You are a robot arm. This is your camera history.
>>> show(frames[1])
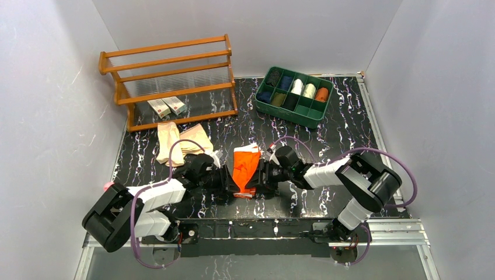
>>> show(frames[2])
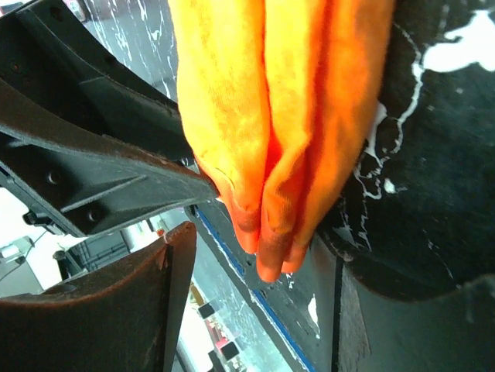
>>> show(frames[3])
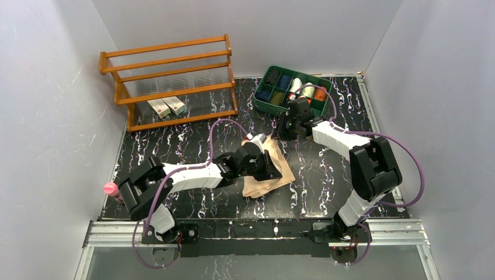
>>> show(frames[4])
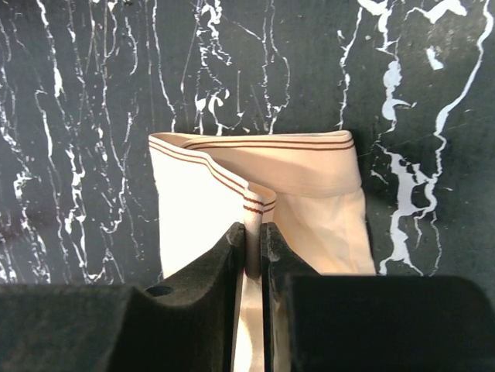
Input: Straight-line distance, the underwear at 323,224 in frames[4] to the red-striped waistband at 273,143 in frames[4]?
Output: 2.3 in.
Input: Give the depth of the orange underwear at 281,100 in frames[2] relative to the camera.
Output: 3.6 in.
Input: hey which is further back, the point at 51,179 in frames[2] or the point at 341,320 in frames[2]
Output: The point at 51,179 in frames[2].
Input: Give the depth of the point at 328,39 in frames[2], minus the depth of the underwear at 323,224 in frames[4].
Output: -4.8 in.
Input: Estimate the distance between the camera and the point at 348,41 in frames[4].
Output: 6.7 in.
